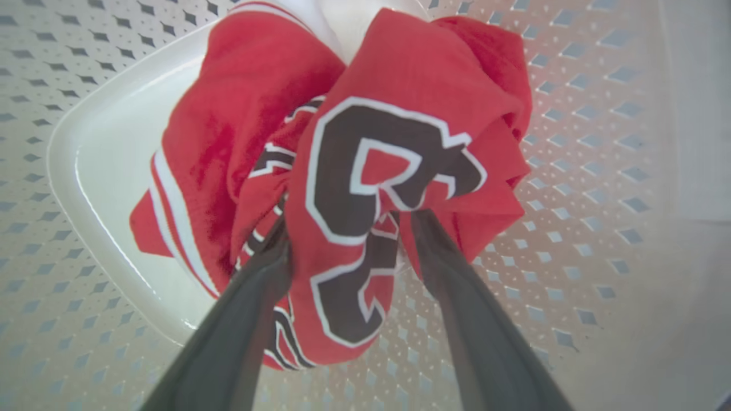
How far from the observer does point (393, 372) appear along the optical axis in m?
0.152

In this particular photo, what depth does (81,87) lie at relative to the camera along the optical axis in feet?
0.477

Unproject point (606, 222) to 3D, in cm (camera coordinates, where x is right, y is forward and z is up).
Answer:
(11.1, 12.5, -1.1)

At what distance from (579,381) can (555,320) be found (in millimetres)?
28

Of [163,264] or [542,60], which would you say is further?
[163,264]

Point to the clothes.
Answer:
(240,115)

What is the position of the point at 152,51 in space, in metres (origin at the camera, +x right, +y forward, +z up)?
(-0.115, 0.151, 0.080)

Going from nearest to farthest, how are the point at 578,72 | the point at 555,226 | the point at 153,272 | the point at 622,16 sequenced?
the point at 622,16
the point at 578,72
the point at 555,226
the point at 153,272

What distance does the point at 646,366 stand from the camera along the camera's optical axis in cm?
9.9

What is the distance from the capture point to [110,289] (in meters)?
0.165

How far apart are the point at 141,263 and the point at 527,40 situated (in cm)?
25.9

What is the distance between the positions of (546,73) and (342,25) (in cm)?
11.5

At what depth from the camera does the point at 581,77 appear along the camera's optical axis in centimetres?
11.8

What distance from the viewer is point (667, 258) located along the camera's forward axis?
0.103 metres

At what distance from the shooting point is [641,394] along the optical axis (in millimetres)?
95

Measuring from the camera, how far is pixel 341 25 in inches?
6.66

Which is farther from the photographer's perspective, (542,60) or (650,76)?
(542,60)

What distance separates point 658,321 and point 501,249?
8.1 cm
